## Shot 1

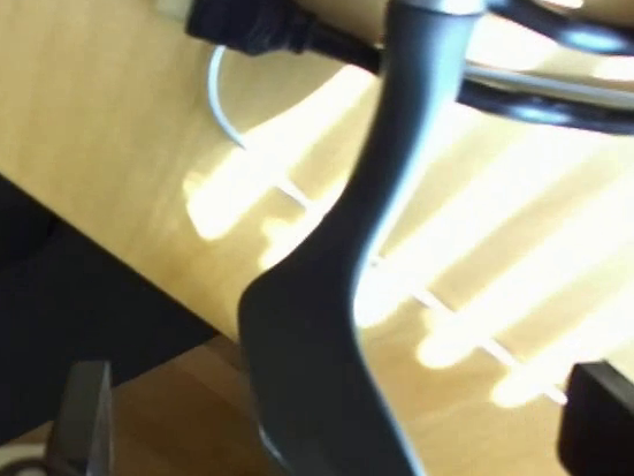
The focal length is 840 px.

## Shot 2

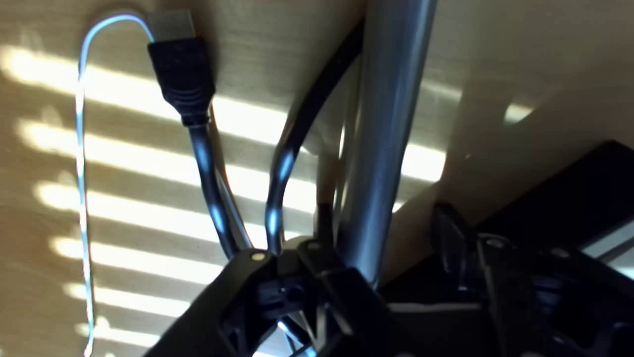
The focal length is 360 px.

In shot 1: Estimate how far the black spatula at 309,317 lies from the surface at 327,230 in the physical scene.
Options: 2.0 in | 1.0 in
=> 1.0 in
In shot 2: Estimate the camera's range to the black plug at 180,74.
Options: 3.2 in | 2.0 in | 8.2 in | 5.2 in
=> 5.2 in
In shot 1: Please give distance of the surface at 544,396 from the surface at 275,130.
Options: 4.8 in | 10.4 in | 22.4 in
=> 4.8 in
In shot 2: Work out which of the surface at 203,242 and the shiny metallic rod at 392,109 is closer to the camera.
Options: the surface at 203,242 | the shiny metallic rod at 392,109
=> the shiny metallic rod at 392,109
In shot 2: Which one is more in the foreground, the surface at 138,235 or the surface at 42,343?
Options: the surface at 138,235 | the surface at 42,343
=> the surface at 138,235
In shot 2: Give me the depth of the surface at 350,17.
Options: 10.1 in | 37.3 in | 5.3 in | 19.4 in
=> 5.3 in
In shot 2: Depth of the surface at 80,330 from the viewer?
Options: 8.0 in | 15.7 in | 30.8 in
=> 8.0 in
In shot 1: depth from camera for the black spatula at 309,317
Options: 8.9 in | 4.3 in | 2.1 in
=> 8.9 in
